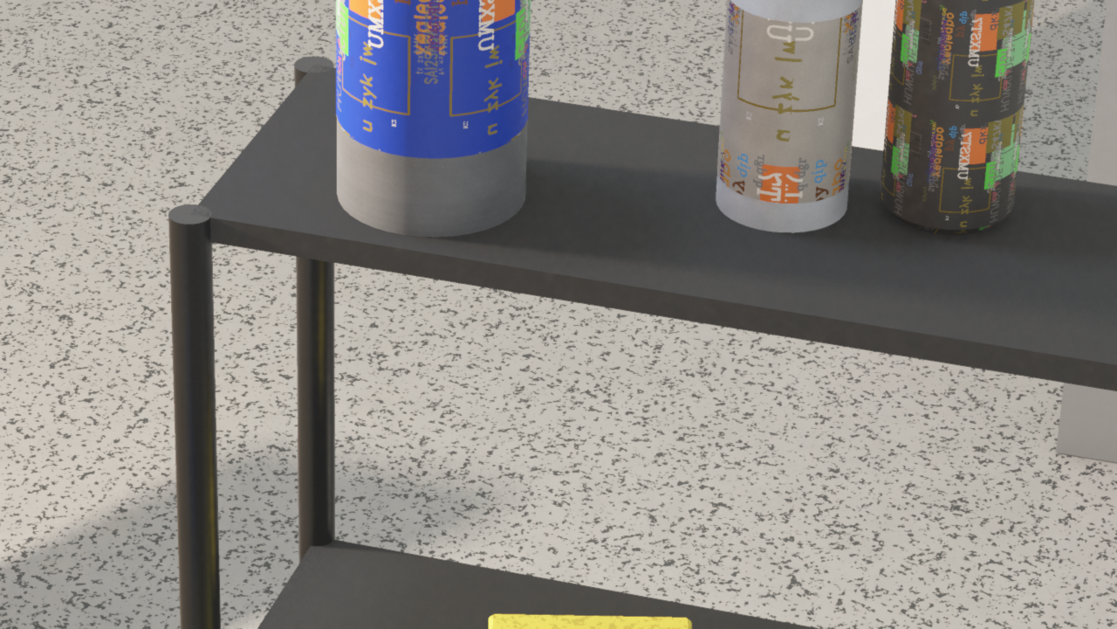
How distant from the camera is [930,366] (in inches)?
165.15

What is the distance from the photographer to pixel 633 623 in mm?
1772

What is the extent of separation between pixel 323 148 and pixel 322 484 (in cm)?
25.5

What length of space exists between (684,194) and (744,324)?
0.11 meters

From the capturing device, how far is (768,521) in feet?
12.75

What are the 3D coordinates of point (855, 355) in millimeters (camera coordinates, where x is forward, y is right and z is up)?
(4213, 353, -48)

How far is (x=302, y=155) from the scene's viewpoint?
168.2cm

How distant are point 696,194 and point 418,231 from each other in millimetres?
138

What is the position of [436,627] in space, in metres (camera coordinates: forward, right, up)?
(1.834, -0.063, -0.162)

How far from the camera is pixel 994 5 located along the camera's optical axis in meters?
1.57

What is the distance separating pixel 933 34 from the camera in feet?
5.18

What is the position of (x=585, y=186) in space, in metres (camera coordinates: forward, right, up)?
(1.662, 0.012, 0.060)

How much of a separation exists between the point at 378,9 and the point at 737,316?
0.686 feet

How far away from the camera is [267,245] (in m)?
1.62

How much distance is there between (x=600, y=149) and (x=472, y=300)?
261.2 cm

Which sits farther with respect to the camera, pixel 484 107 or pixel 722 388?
pixel 722 388

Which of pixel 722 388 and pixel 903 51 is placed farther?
pixel 722 388

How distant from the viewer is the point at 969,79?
1584 mm

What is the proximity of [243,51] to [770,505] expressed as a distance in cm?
132.2

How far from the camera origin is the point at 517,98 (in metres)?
1.61
